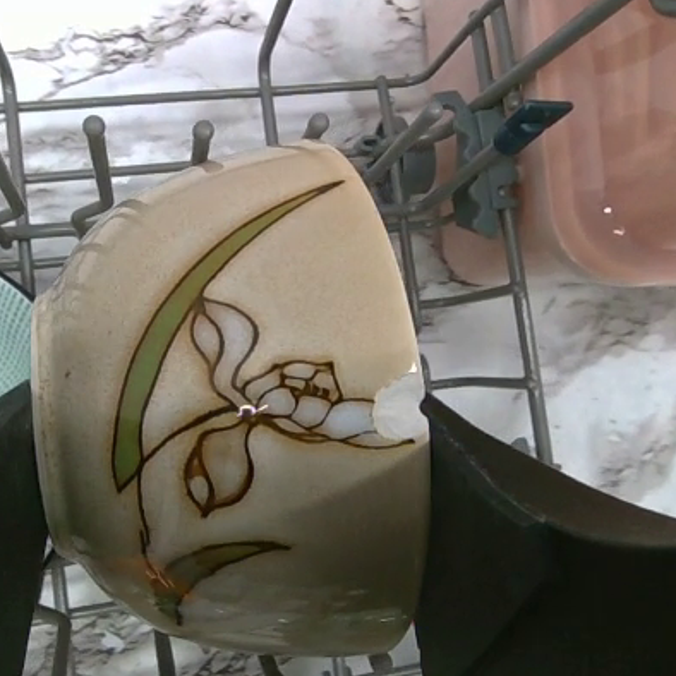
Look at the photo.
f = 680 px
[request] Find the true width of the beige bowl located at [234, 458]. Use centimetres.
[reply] 6 cm
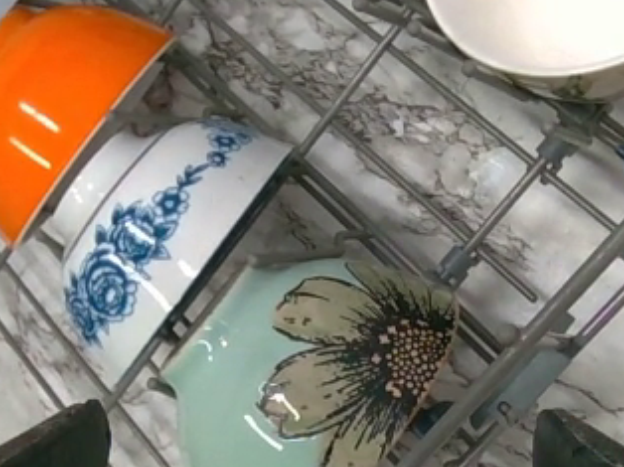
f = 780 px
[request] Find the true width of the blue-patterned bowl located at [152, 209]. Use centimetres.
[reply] 9 cm
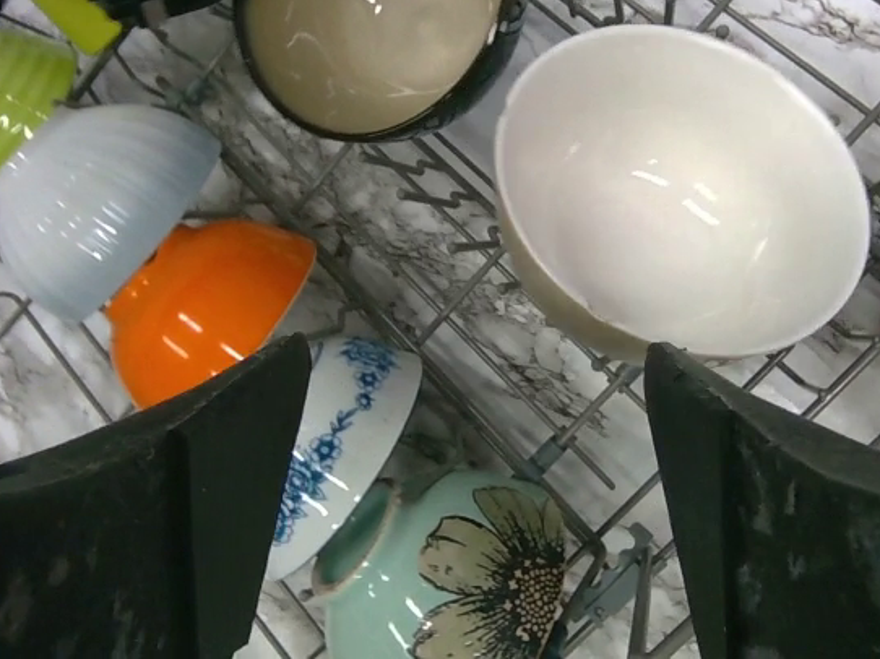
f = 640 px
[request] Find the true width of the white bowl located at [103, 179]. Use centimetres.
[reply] 10 cm
